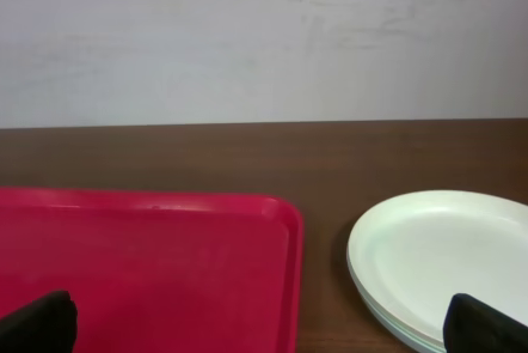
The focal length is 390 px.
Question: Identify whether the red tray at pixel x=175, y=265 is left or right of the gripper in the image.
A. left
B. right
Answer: A

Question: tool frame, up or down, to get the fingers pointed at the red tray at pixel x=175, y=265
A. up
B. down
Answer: B

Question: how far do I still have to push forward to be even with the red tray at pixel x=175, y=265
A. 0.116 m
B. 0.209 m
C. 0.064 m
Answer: B

